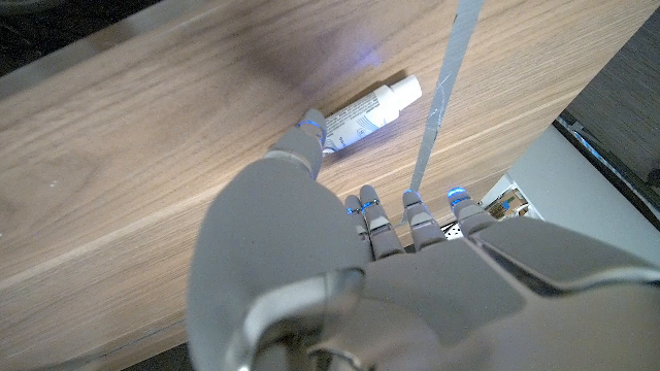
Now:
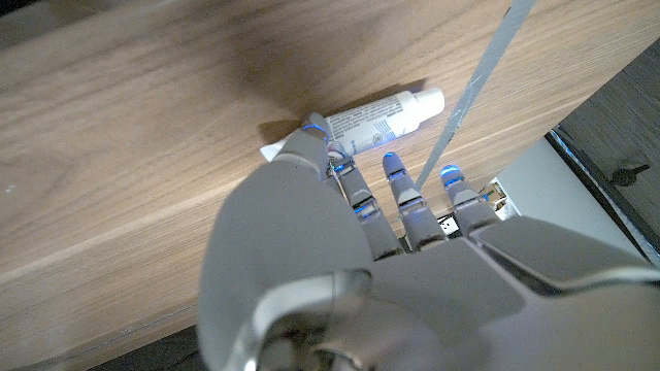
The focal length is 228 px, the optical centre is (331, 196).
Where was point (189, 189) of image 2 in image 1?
[192, 186]
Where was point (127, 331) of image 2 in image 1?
[149, 331]
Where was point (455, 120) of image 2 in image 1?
[434, 118]
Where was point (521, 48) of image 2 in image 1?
[482, 49]
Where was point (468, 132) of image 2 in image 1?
[453, 130]
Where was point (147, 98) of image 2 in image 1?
[153, 107]
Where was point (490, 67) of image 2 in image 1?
[455, 67]
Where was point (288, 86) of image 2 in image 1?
[265, 93]
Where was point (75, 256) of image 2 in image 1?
[102, 247]
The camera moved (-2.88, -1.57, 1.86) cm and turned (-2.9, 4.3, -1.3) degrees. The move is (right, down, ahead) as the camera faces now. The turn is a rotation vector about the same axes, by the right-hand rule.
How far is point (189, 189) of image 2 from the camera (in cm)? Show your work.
In image 1: (192, 186)
Lens distortion: small
Without the rotation = (192, 186) rotated by (2.9, -4.3, 1.3) degrees = (167, 170)
Parallax in x = 167 − 189 = -22 px
Pixels from centre = 167 − 331 = -164 px
Depth = (focal length × move right − pixels from centre × move ahead) / parallax = (228 × (-2.88) − (-164) × 1.86) / (-22) = (-656.64 − (-305.04)) / (-22) = -351.6 / (-22) = 16.0 cm
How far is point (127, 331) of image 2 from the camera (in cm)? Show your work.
In image 1: (149, 331)
Lens distortion: small, but non-square pixels can throw off triangulation
Depth ≈ 47.8 cm
